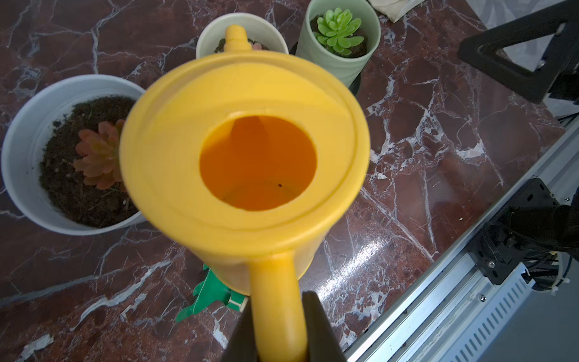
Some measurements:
the point at 211,350 range from camera (cm)	27
estimated 3D distance, the worktop at 424,141 to the point at 502,31 (cm)	21
distant one of the point at 231,33, the worktop at 424,141	worktop at 424,141
depth to the point at 40,107 (cm)	18
lens-to-point at 148,329 distance (cm)	26
distance from camera to the point at 384,138 (cm)	37
camera depth of the point at 368,349 (cm)	30
